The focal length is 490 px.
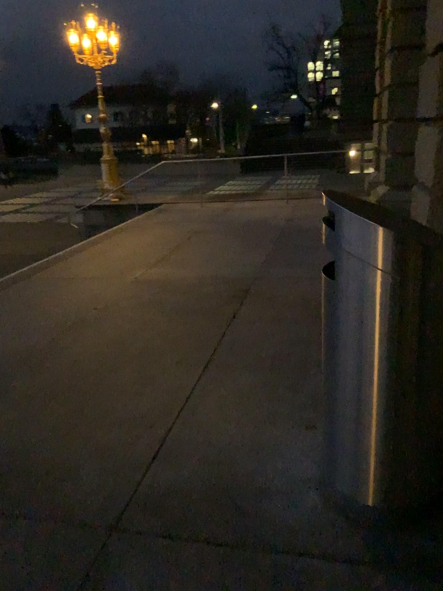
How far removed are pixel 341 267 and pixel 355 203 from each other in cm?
23

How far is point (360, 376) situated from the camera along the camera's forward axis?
5.86 feet

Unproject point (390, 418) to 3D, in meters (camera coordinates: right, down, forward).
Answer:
(0.62, 0.47, 1.79)

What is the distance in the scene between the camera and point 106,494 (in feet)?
7.23

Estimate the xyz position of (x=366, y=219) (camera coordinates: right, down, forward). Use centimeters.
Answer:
(48, -23, 161)

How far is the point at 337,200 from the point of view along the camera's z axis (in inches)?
68.6

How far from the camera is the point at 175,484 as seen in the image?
223 centimetres

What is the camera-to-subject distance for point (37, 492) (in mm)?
2260

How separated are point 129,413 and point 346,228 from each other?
176cm

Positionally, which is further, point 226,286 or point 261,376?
point 226,286

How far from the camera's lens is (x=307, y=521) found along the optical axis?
1.97 m

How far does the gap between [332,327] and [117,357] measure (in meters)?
2.11

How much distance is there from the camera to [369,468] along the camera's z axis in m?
1.88

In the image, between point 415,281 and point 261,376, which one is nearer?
point 415,281

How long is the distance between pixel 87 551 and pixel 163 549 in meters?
0.30

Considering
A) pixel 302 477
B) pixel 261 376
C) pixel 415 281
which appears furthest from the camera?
pixel 261 376

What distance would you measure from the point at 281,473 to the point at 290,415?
487 millimetres

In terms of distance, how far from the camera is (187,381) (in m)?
3.17

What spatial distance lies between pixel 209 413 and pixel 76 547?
1.04 meters

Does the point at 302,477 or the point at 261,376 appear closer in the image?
the point at 302,477

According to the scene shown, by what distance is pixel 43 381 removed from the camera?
3303 millimetres

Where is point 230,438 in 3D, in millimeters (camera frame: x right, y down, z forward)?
(53, 772, 2537)

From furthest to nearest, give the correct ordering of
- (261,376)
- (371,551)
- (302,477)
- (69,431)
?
1. (261,376)
2. (69,431)
3. (302,477)
4. (371,551)
